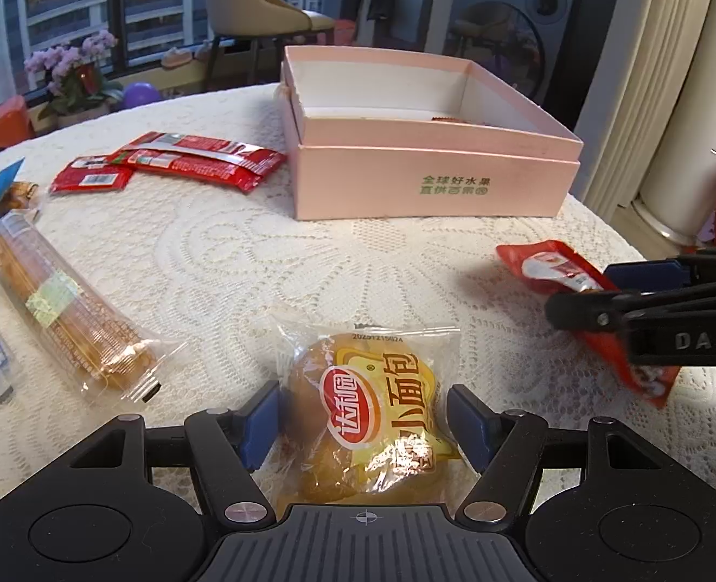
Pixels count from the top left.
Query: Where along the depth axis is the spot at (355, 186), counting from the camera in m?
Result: approximately 0.232 meters
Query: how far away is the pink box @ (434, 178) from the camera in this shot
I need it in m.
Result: approximately 0.237 meters
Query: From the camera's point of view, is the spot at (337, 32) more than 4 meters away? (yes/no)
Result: no
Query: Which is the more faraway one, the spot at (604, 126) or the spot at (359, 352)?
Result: the spot at (604, 126)
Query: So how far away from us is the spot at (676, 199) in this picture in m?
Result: approximately 1.198 meters
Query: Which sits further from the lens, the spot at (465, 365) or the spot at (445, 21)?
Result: the spot at (445, 21)
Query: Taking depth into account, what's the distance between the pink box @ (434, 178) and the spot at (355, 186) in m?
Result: approximately 0.049 meters
